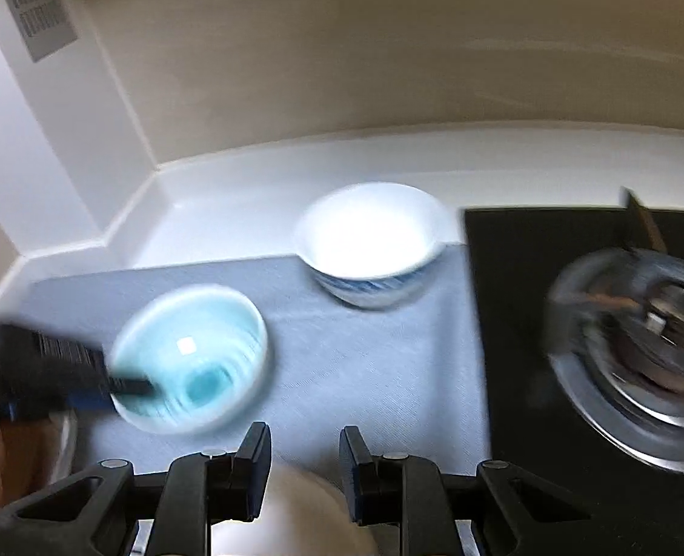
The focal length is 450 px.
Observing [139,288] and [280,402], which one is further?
[139,288]

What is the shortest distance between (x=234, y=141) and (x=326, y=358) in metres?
0.313

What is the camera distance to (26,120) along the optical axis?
0.346 metres

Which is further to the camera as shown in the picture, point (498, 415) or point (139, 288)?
point (139, 288)

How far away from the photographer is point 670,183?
0.421 meters

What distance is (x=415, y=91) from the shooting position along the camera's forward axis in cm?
45.4

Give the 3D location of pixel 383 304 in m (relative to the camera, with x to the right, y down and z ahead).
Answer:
(0.031, 0.020, 0.345)

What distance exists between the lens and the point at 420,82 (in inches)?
17.56

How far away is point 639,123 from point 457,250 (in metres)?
0.295

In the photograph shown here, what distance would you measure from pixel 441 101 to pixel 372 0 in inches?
5.15

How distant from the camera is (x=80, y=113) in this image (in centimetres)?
40.9

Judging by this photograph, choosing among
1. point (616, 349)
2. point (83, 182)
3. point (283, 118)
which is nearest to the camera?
point (616, 349)

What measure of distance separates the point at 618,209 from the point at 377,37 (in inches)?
11.70

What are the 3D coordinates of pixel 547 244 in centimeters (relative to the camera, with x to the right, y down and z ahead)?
(18.7, -3.4, 38.1)

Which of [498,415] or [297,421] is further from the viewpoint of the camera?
[297,421]

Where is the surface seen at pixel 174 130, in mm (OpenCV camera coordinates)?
(-202, -187, 512)

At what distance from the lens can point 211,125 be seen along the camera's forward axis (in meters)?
0.506

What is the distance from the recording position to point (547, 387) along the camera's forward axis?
0.922 feet

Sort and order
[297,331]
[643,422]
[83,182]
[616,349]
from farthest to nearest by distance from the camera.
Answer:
1. [83,182]
2. [297,331]
3. [616,349]
4. [643,422]

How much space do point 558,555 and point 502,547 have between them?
1.2 centimetres

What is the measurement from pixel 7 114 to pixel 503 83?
0.507 m

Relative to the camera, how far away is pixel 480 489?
8.1 centimetres

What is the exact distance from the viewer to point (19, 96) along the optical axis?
0.326 meters
